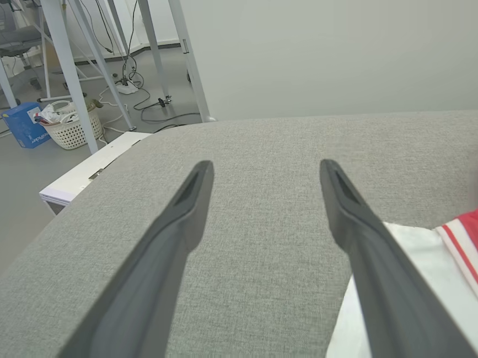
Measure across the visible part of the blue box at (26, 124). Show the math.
Physical span ≈ 21.7 cm
Edge pixels: (17, 105), (36, 146)
Span in pixels = sqrt((36 - 17)^2 + (146 - 105)^2) = 45 px
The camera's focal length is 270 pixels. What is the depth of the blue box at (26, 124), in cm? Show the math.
Depth = focal length * physical span / span in pixels = 270 * 21.7 / 45 = 130.2 cm
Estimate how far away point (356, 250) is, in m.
0.073
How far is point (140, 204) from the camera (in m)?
0.301
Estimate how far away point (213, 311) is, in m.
0.188
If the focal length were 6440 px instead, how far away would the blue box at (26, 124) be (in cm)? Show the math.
Depth = focal length * physical span / span in pixels = 6440 * 21.7 / 45 = 3105.5 cm
